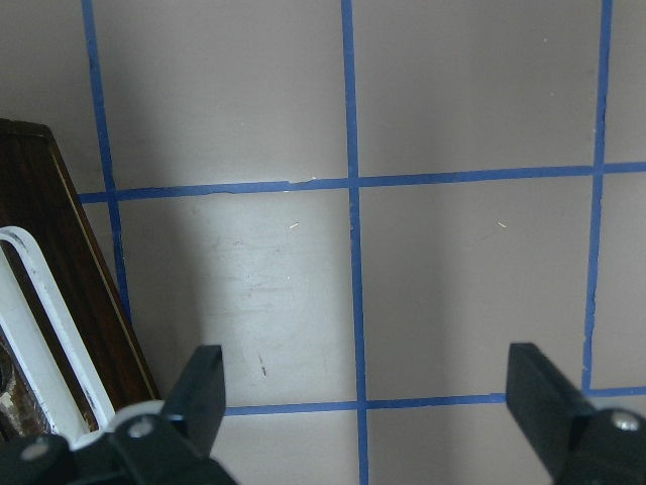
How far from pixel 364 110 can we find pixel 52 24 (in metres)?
0.296

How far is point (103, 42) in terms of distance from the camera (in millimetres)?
432

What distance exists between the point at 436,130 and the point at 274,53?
0.550 feet

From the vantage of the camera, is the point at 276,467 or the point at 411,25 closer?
the point at 411,25

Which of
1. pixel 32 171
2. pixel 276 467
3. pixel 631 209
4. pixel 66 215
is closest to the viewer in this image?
pixel 32 171

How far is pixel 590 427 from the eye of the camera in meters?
0.100

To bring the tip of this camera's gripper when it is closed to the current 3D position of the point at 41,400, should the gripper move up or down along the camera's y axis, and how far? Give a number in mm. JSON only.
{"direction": "down", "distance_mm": 68}

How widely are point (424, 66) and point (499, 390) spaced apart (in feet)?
1.104

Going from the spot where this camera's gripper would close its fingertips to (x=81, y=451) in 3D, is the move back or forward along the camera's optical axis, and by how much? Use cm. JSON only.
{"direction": "back", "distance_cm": 5.9}

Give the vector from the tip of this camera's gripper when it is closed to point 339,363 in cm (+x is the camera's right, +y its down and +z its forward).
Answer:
(-0.3, 8.8, 33.0)

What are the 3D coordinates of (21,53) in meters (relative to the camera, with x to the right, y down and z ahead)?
(-0.286, -0.173, 0.433)

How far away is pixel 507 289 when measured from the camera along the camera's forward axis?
476 mm

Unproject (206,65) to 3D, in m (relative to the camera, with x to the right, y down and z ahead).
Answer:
(-0.115, -0.162, 0.436)

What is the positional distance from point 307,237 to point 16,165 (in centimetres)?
25.3

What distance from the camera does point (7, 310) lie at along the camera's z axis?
1.012ft

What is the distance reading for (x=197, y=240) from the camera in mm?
466

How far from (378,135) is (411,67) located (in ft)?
0.226

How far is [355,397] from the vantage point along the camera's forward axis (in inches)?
19.55

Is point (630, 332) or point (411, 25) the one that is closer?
point (411, 25)

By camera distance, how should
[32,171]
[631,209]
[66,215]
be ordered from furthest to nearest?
[631,209] → [66,215] → [32,171]

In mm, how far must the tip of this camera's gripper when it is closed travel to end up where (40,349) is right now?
275

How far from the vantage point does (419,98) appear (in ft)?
1.449

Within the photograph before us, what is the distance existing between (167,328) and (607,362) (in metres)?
0.457

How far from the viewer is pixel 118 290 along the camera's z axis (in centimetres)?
47.3

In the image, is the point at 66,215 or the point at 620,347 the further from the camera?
the point at 620,347

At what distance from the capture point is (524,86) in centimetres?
43.9

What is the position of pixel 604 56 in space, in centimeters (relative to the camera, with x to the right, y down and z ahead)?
(25.3, -17.1, 43.4)
